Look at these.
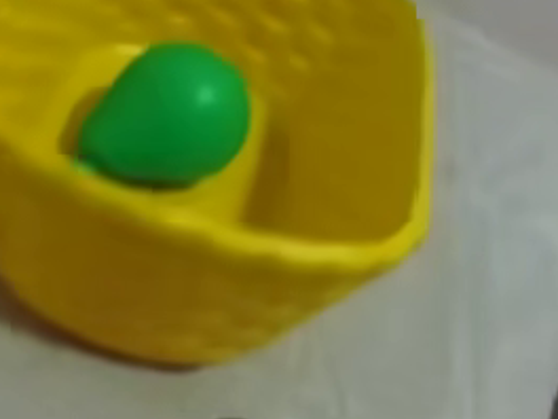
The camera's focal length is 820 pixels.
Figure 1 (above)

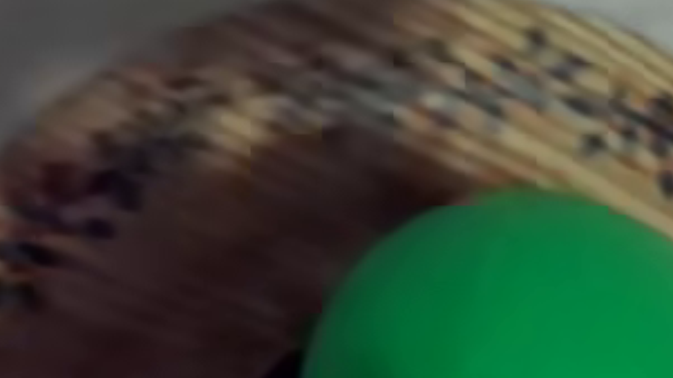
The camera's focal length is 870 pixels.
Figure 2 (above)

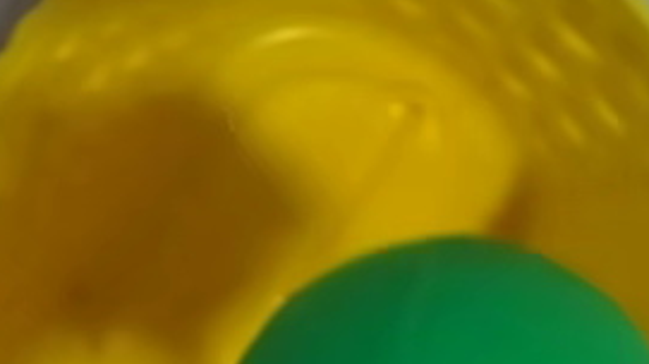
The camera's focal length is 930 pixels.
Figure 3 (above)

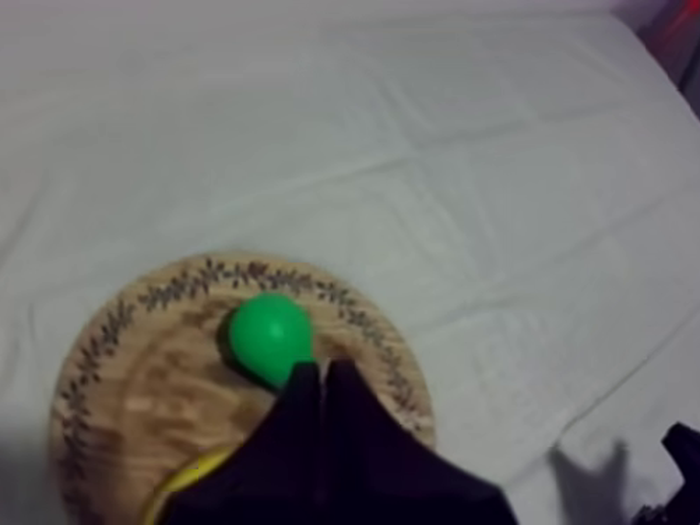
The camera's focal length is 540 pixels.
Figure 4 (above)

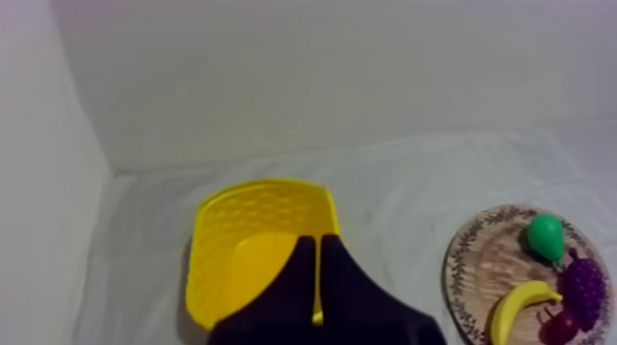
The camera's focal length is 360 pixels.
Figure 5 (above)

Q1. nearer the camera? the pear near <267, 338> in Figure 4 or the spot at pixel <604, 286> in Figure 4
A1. pear near <267, 338> in Figure 4

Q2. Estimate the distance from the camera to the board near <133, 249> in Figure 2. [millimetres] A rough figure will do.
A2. 205

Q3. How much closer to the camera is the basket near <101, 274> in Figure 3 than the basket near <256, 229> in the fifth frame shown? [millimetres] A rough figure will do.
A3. 246

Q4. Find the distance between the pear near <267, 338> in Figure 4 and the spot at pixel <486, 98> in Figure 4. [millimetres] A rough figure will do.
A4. 477

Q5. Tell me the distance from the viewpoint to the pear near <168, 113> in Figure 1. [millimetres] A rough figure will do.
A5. 389

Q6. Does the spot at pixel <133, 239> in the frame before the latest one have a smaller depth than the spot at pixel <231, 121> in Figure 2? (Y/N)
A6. N

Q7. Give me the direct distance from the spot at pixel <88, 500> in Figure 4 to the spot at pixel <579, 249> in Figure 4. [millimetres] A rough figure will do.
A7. 608

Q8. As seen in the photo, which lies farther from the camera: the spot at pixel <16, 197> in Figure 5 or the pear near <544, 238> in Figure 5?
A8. pear near <544, 238> in Figure 5

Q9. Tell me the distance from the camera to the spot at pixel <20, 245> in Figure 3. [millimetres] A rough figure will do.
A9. 277

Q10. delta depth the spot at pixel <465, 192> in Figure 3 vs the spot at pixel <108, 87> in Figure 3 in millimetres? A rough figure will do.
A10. 50

